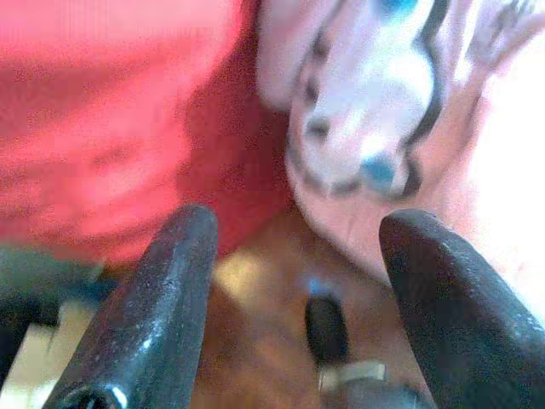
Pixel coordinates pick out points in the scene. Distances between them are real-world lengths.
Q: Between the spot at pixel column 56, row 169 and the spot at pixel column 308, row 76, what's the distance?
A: 193 mm
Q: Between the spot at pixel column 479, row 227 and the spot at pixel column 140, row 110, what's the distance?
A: 212 mm
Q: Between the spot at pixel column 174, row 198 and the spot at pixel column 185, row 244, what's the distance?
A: 280 mm
